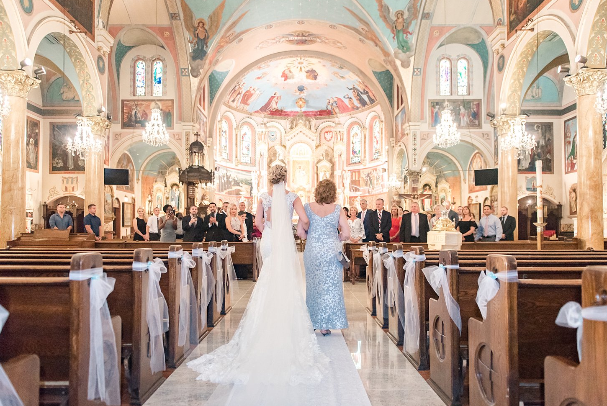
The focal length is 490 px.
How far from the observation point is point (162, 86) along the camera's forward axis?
17.9 m

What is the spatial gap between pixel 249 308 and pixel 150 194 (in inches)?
725

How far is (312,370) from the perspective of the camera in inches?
147

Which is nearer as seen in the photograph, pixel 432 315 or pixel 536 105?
pixel 432 315

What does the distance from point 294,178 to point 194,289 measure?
26.1m

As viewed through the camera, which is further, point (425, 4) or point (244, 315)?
point (425, 4)

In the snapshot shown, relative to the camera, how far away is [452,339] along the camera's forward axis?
10.8 feet

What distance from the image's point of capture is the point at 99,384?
2.47 m

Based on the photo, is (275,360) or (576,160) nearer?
(275,360)

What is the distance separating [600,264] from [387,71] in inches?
704

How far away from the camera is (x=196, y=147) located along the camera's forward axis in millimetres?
15854

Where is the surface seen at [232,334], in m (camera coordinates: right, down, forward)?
(-0.78, 1.44, 5.35)

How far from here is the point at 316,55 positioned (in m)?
22.2

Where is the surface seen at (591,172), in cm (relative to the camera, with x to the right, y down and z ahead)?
(538, -58, 907)

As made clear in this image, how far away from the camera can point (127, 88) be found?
17.9 meters

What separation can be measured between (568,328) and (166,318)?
2879mm

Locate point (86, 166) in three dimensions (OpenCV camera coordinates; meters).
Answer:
(-5.73, -0.95, 12.78)

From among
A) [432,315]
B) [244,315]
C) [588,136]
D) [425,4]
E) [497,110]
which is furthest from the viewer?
[425,4]

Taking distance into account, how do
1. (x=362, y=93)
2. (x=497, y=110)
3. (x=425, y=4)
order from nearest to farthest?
(x=497, y=110), (x=425, y=4), (x=362, y=93)

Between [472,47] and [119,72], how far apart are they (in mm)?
13079

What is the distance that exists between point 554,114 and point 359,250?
12.7 m

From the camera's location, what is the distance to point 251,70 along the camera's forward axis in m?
23.4

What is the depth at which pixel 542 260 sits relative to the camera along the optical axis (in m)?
4.00
